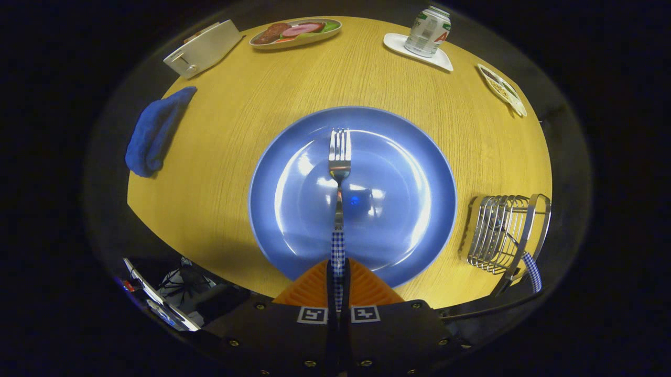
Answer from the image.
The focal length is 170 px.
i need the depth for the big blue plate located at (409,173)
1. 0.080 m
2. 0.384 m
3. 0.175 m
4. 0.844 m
3

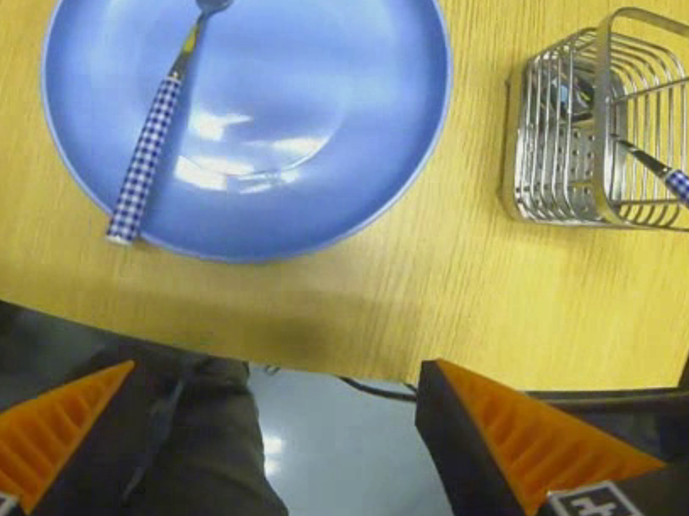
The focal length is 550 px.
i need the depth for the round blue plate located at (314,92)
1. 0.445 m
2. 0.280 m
2

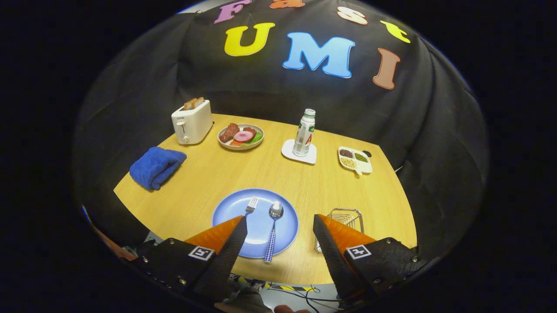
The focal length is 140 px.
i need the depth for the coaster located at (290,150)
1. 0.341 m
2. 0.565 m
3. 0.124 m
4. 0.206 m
2

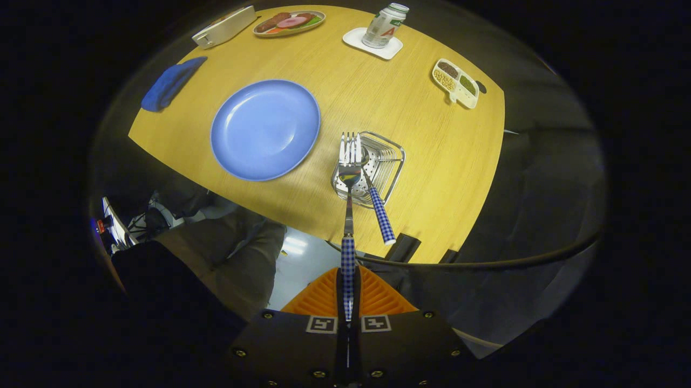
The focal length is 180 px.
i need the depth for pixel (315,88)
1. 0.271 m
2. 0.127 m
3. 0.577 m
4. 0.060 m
1

